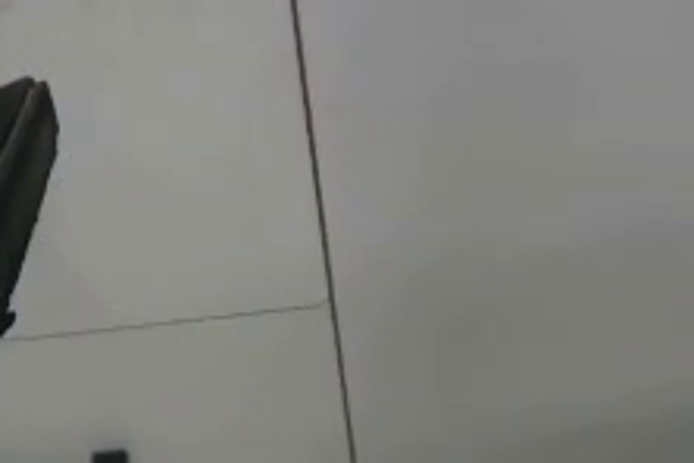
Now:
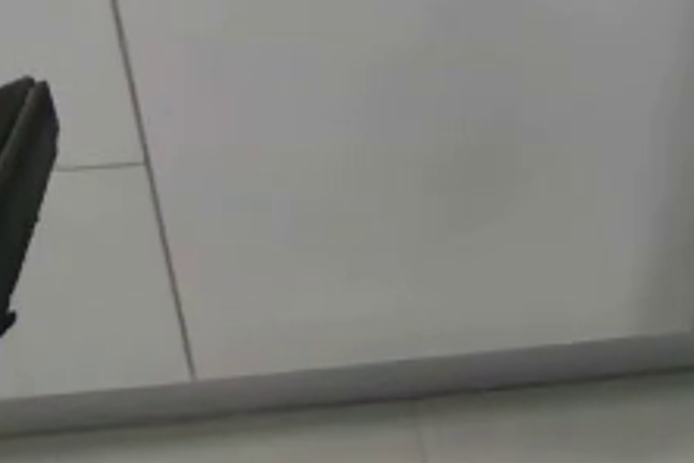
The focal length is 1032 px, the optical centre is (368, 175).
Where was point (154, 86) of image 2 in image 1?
[350, 222]
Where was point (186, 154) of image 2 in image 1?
[379, 293]
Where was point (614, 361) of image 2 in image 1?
out of view
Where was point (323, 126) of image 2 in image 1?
[542, 257]
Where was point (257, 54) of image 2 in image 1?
[475, 183]
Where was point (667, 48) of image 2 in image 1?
out of view
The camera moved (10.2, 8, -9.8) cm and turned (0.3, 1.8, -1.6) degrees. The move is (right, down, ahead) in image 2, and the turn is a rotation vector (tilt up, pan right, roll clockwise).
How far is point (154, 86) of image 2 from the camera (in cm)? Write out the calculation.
Match in image 1: (350, 222)
Lens distortion: small
Corrected for the turn = (350, 222) rotated by (-0.3, -1.8, 1.6) degrees = (316, 226)
Disparity in x = 316 - 154 = 162 px
Pixels from centre = 316 - 368 = -52 px
Depth = (focal length * move right - pixels from centre * move ahead) / disparity = (1032 * 10.2 - (-52) * (-9.8)) / 162 = (10526.4 - 509.6) / 162 = 10016.8 / 162 = 61.8 cm
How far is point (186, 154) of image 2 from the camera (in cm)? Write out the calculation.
Match in image 1: (379, 293)
Lens distortion: small
Corrected for the turn = (379, 293) rotated by (-0.3, -1.8, 1.6) degrees = (343, 298)
Disparity in x = 343 - 186 = 157 px
Pixels from centre = 343 - 368 = -25 px
Depth = (focal length * move right - pixels from centre * move ahead) / disparity = (1032 * 10.2 - (-25) * (-9.8)) / 157 = (10526.4 - 245) / 157 = 10281.4 / 157 = 65.5 cm
